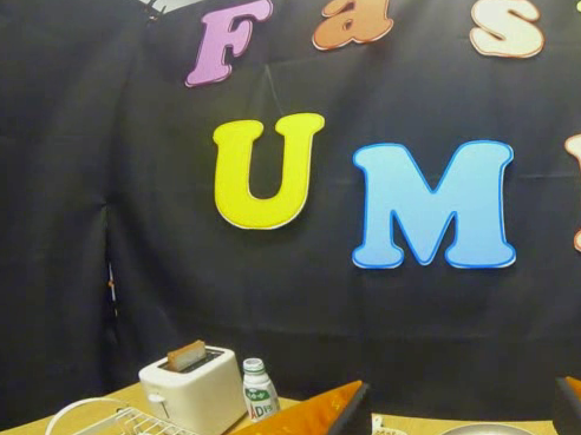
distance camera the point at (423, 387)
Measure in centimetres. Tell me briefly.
It's about 73.4 cm away.
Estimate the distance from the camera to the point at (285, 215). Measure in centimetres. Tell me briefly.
Estimated at 90.0 cm.
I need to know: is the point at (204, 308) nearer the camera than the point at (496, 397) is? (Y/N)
N
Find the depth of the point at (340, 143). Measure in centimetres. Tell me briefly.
85.6 cm.
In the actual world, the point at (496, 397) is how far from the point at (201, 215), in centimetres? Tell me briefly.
My estimate is 86.4 cm.
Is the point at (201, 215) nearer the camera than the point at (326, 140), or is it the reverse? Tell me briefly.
That would be the point at (326, 140).
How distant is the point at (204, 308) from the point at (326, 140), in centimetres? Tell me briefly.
My estimate is 57.0 cm.
